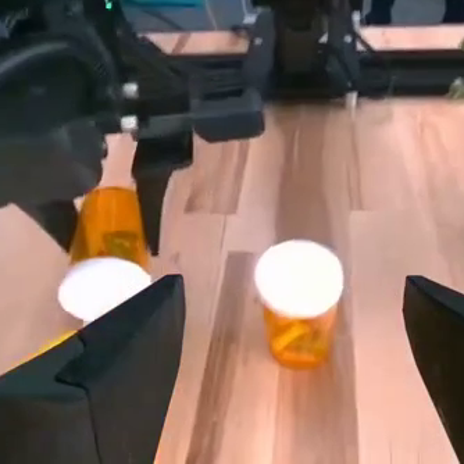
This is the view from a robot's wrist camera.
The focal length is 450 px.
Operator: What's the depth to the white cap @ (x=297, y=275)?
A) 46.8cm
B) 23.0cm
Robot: B
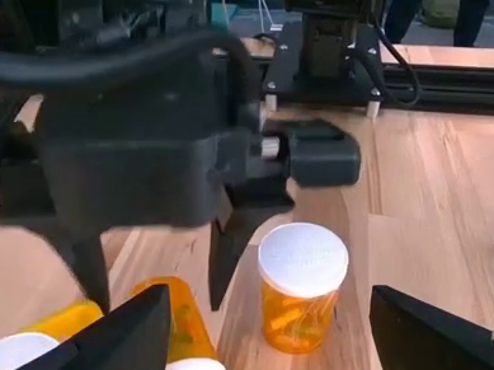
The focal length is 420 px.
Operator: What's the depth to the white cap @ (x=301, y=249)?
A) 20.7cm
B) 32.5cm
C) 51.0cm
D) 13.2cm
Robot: A
